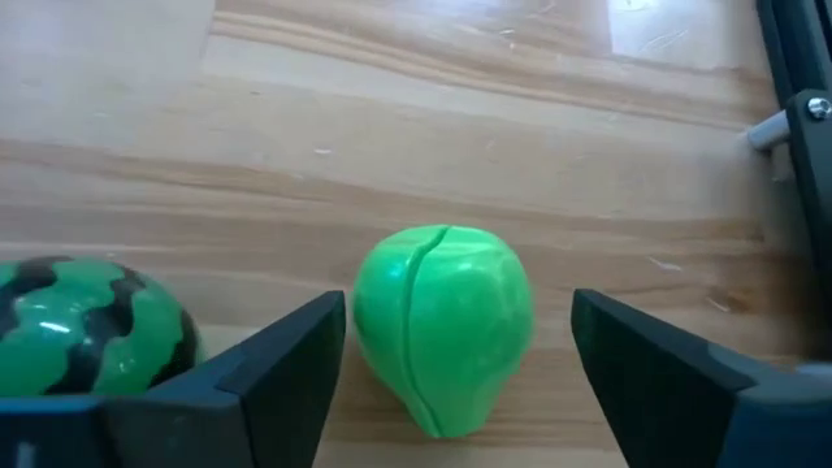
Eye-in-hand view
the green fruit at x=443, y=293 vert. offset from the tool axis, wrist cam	Up 0.7 centimeters.
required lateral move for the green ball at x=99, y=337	Left.
